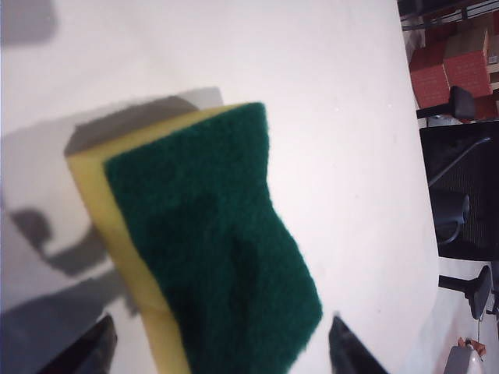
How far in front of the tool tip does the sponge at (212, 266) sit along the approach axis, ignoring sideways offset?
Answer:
The forward offset of the sponge at (212, 266) from the gripper's fingertips along the gripper's axis is 0.024 metres.
